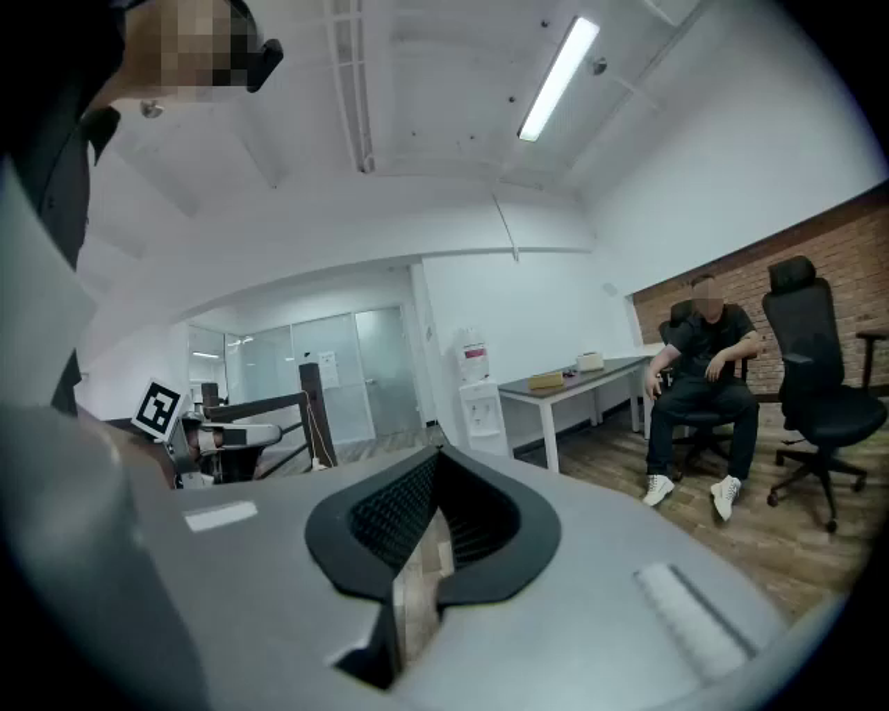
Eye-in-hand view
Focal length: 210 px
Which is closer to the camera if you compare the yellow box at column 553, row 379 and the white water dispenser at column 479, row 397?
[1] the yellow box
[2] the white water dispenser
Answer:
1
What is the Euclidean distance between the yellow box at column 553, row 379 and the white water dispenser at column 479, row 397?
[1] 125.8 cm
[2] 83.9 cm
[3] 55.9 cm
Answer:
3
